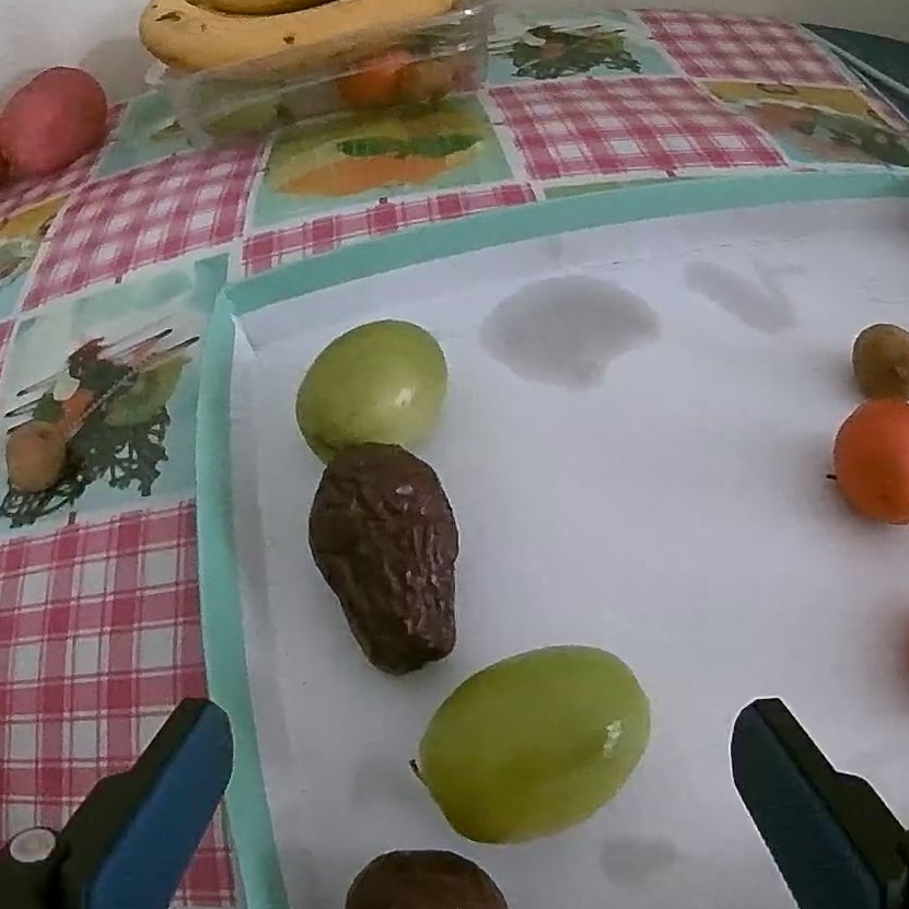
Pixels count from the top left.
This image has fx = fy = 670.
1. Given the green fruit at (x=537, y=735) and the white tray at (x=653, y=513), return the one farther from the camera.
the white tray
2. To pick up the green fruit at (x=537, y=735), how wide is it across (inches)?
1.9 inches
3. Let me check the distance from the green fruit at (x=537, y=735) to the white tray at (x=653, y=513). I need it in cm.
8.2 centimeters
